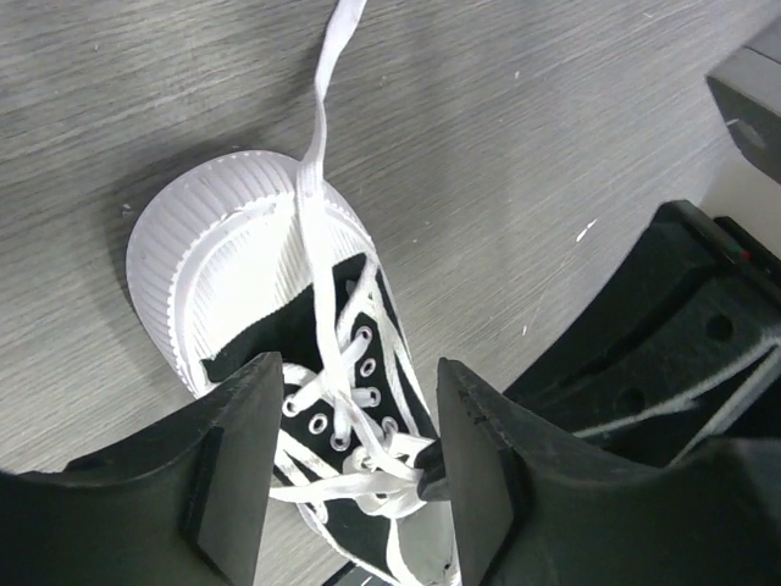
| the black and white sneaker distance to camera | 0.169 m |
